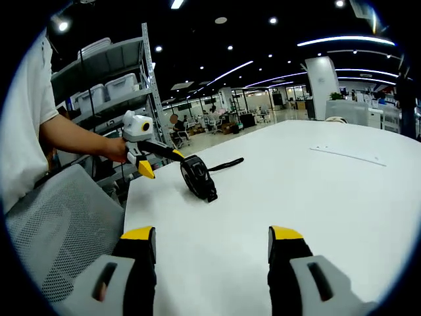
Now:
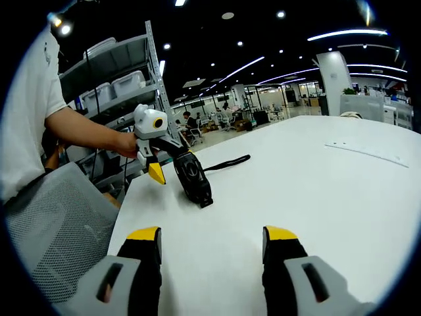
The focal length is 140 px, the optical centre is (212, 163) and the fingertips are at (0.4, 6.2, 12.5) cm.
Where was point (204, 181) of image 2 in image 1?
[209, 180]
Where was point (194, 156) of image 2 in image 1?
[199, 158]
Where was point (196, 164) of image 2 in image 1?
[202, 165]
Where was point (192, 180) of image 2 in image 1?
[199, 179]
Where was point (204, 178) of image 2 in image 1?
[209, 178]
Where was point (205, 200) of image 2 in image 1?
[211, 195]
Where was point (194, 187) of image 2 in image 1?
[200, 185]
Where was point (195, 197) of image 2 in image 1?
[202, 194]
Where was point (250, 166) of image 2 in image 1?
[244, 168]
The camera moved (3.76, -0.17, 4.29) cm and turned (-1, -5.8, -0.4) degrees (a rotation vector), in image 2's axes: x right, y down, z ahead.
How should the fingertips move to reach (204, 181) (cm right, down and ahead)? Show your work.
Match in image 1: (209, 180)
Lens distortion: small
Corrected for the turn = (209, 180) rotated by (1, 5.8, 0.4) degrees = (223, 178)
Shift in x = 223 - 204 = 19 px
Pixels from centre = 223 - 212 = 11 px
Depth = (focal length * move right - pixels from centre * move ahead) / shift = (140 * 3.76 - 11 * 4.29) / 19 = (526.4 - 47.19) / 19 = 479.21 / 19 = 25.2 cm
Right of the camera = (x - centre x) * depth / focal length = (204 - 212) * 25.2 / 140 = -1.4 cm
Down from the camera = (y - centre y) * depth / focal length = (181 - 163) * 25.2 / 140 = 3.2 cm
Offset = (right, down, depth) - fingertips = (-1.4, 3.2, 25.2) - (0.4, 6.2, 12.5) = (-1.8, -3.0, 12.7) cm
Is that point where the fingertips would close? no
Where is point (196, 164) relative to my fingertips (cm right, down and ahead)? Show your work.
Match in image 1: (202, 165)
Lens distortion: small
Corrected for the turn = (202, 165) rotated by (1, 5.8, 0.4) degrees = (216, 163)
Shift in x = 216 - 196 = 20 px
Pixels from centre = 216 - 212 = 4 px
Depth = (focal length * move right - pixels from centre * move ahead) / shift = (140 * 3.76 - 4 * 4.29) / 20 = (526.4 - 17.16) / 20 = 509.24 / 20 = 25.5 cm
Right of the camera = (x - centre x) * depth / focal length = (196 - 212) * 25.5 / 140 = -2.9 cm
Down from the camera = (y - centre y) * depth / focal length = (164 - 163) * 25.5 / 140 = 0.2 cm
Offset = (right, down, depth) - fingertips = (-2.9, 0.2, 25.5) - (0.4, 6.2, 12.5) = (-3.3, -6.0, 13.0) cm
Is that point where the fingertips would close? no
